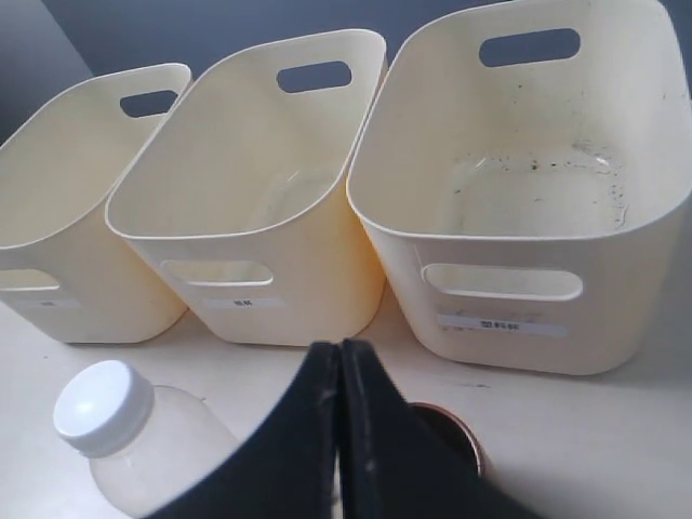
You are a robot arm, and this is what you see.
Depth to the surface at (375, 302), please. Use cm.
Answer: roughly 40.2cm
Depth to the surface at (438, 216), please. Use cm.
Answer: roughly 46.0cm
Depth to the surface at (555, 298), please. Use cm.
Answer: roughly 27.5cm
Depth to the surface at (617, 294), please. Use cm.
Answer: roughly 26.4cm
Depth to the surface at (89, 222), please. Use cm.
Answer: roughly 37.5cm
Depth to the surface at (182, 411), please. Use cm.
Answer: roughly 26.3cm
